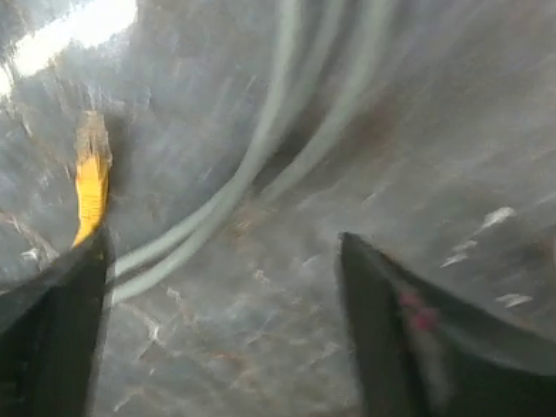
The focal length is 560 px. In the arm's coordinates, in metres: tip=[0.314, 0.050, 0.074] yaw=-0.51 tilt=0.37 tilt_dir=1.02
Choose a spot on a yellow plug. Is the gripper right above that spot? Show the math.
Yellow plug: at (94, 152)
Spot straight below the gripper: (222, 142)
Offset right in the image ≈ -0.048 m
Offset up in the image ≈ -0.004 m
Image right, in the arm's axes = (cos(yaw), sin(yaw)) = (cos(-0.51), sin(-0.51)) = (0.873, -0.488)
Image up, in the arm's axes = (-sin(yaw), cos(yaw)) = (0.488, 0.873)
Move = offset right * image right + offset up * image up = -0.048 * (0.873, -0.488) + (-0.004) * (0.488, 0.873) = (-0.044, 0.020) m
New position = tip + move = (0.314, 0.050) + (-0.044, 0.020) = (0.270, 0.070) m
Length of the move = sqrt((-0.044)^2 + 0.020^2) = 0.048 m
Lined up (within 0.02 m)? 0.048 >= 0.02, so no
